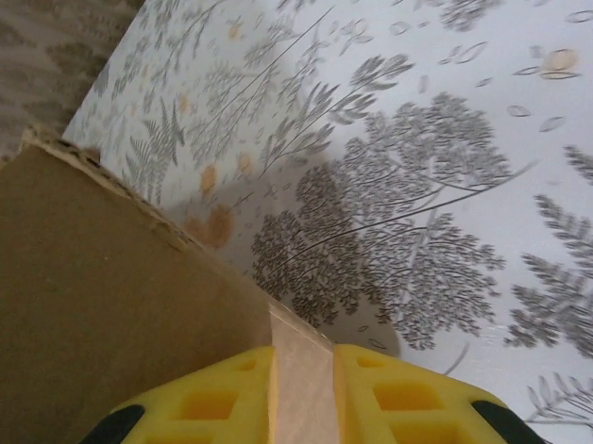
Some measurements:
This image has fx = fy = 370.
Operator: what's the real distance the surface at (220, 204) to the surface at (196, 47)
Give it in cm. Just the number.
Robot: 13.6
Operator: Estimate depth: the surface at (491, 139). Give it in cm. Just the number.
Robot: 13.8
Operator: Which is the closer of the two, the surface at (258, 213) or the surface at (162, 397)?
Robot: surface at (162, 397)
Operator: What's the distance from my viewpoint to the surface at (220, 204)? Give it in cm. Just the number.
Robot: 26.5
